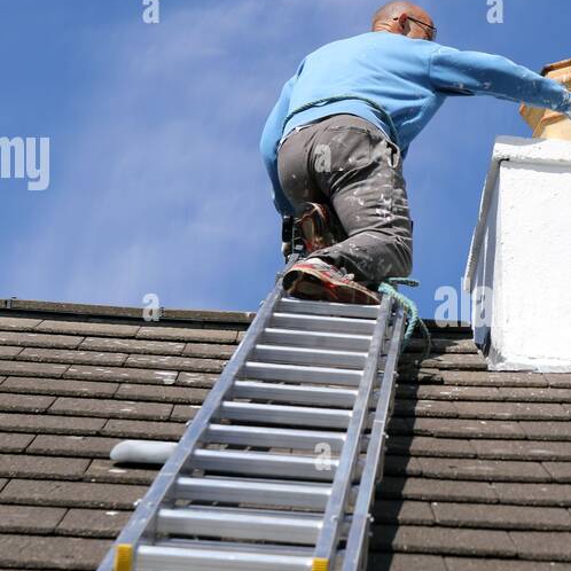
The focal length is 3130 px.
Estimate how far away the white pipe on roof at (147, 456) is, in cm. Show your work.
Edge pixels: (109, 452), (172, 455)
True span ≈ 17.5 cm
Apparent span = sqrt((172 - 109)^2 + (455 - 452)^2) = 63 px
Distance = focal length * true span / apparent span = 3130 * 17.5 / 63 = 869.4 cm
